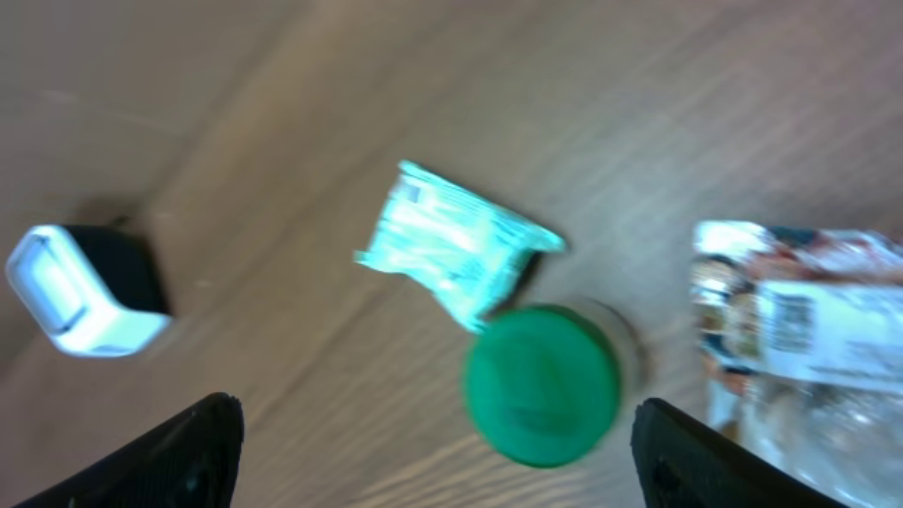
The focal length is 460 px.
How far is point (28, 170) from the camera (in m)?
0.41
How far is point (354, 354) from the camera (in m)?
0.34
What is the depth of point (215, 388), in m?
0.42
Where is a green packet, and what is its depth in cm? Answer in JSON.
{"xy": [449, 240], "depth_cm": 27.9}
